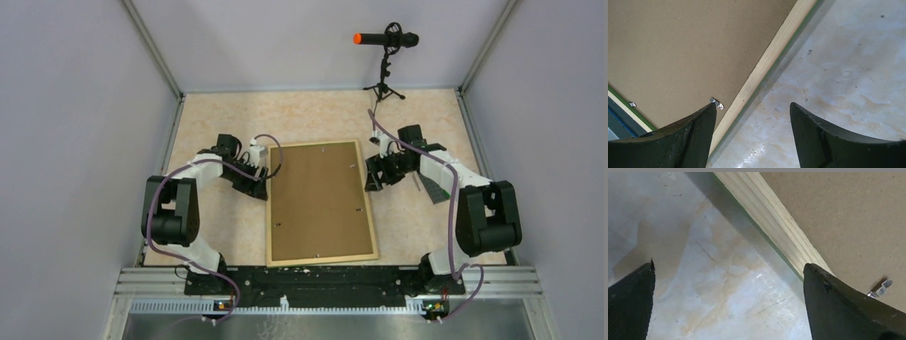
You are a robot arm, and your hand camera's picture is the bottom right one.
the depth at pixel column 688, row 252?
Answer: 6.1 in
the depth at the small metal clip at column 879, row 288?
Answer: 8.6 in
the depth at pixel column 796, row 330?
Answer: 8.7 in
the depth at pixel column 654, row 206?
Answer: 5.4 in
the depth at pixel column 736, row 285?
Answer: 7.0 in
the depth at pixel column 643, row 284?
Answer: 4.9 in
Could you estimate how far pixel column 613, row 274 is from the camera?
Answer: 5.6 in
What's the camera's distance to pixel column 622, row 175?
Answer: 4.9 in
